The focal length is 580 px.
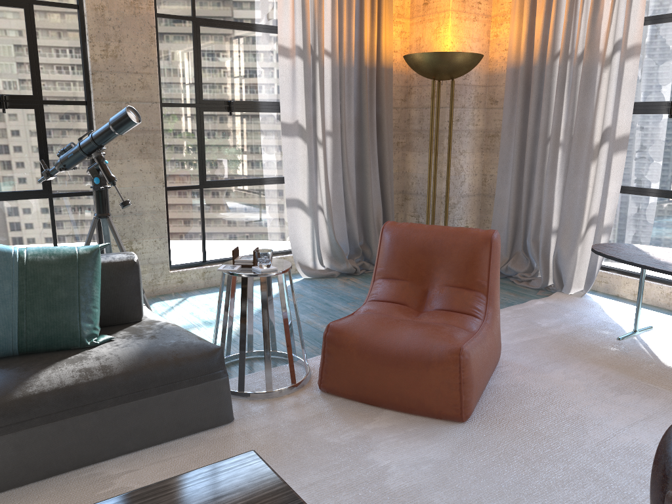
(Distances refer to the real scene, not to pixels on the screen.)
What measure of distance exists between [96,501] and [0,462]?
38 centimetres

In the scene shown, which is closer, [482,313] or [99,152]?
[482,313]

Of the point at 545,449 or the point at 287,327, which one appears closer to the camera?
the point at 545,449

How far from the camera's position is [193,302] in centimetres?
434

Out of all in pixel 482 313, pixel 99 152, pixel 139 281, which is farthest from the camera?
pixel 99 152

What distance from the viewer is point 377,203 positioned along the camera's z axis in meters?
5.21

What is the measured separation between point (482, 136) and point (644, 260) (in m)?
2.38

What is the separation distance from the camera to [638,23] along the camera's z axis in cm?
403

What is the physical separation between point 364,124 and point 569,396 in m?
2.95

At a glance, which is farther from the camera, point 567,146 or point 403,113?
point 403,113

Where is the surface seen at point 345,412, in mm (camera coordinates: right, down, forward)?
(44, 745, 2702)

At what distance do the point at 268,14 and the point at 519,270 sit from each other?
9.65 ft

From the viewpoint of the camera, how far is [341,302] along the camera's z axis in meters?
4.35

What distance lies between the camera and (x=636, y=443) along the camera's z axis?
2444 mm

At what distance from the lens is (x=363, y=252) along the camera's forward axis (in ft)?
17.1

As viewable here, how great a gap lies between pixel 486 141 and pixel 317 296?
228 cm

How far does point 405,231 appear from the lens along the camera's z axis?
3260 millimetres

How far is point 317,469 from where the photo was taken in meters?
2.25

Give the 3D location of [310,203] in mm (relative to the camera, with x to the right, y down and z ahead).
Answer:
(-217, -410, 4880)

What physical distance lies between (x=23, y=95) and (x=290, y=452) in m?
2.98

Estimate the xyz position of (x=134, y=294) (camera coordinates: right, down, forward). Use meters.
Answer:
(-0.97, 0.20, 2.80)

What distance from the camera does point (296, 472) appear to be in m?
2.23

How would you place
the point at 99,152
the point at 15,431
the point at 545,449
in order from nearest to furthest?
the point at 15,431 < the point at 545,449 < the point at 99,152
